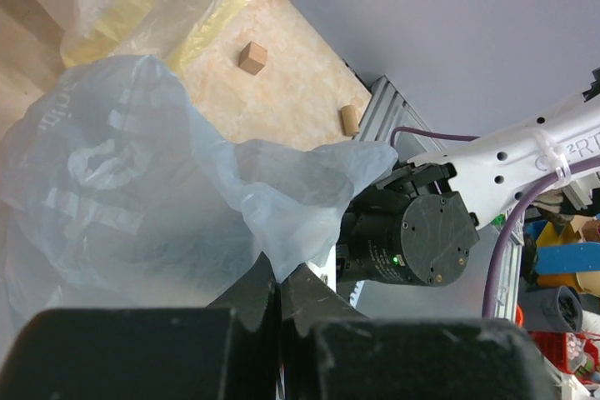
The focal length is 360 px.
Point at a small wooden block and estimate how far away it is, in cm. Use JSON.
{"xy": [253, 54], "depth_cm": 52.4}
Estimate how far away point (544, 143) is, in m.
0.281
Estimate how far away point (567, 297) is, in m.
2.334
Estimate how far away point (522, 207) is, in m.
0.296
